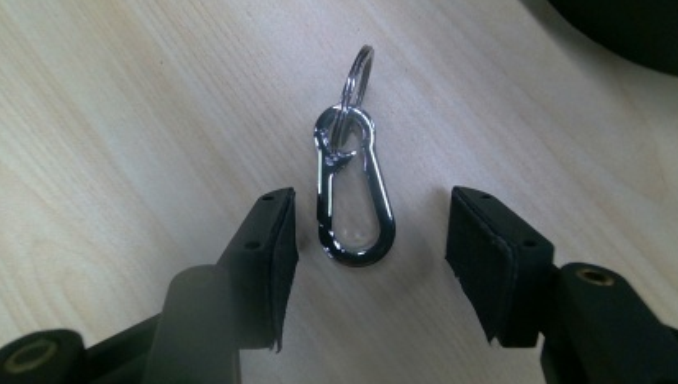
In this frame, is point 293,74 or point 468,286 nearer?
point 468,286

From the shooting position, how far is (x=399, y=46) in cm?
11.1

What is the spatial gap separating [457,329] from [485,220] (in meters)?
0.052

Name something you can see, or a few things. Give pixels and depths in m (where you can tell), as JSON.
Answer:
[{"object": "key ring", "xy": [358, 74]}, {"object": "small silver carabiner clip", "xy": [352, 194], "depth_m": 0.113}]

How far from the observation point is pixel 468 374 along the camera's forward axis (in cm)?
11.3

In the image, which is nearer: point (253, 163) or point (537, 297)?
point (537, 297)

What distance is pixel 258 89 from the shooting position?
0.113 m

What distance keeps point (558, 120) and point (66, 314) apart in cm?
16.9

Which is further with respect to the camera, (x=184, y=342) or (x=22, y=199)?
(x=22, y=199)

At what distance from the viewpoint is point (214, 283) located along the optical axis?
0.064 m

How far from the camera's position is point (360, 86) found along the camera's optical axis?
0.367 feet

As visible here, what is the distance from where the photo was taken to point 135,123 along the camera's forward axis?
11.4cm

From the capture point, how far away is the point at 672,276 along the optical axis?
11.0cm

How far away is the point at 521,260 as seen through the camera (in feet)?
0.217

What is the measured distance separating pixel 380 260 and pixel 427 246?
0.051 feet

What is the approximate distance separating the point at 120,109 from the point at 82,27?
0.096 feet

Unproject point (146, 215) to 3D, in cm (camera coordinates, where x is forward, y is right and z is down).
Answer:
(11.4, -6.2, 0.8)

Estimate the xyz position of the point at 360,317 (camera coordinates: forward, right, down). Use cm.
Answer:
(11.3, 0.7, 4.0)
